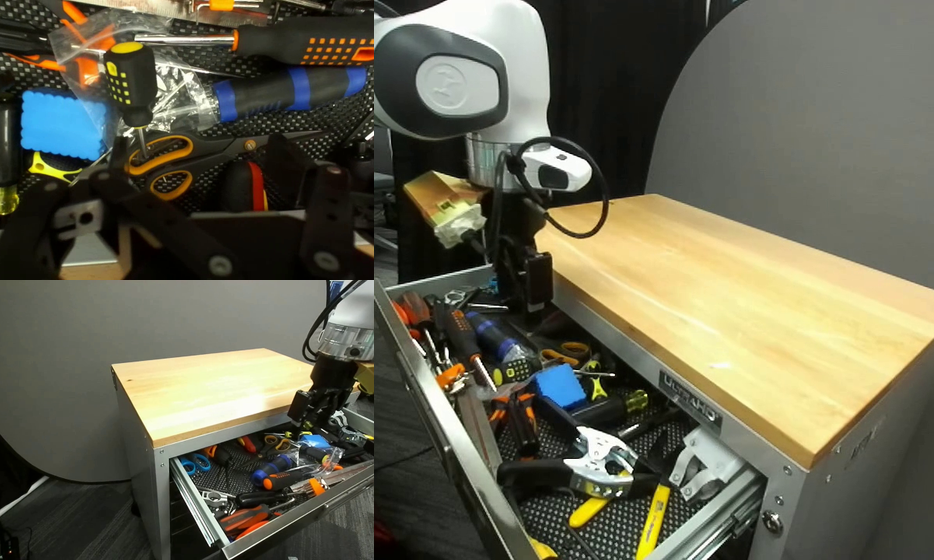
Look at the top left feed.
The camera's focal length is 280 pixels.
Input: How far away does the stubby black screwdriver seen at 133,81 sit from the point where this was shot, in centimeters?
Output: 16.9 cm
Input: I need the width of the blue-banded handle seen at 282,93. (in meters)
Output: 0.032 m
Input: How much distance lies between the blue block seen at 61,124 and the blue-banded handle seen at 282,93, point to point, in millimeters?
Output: 161 mm
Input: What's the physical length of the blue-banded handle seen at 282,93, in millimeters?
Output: 107 mm
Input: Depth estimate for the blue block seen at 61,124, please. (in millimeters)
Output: 208 mm
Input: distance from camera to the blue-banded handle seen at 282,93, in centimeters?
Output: 20.5 cm
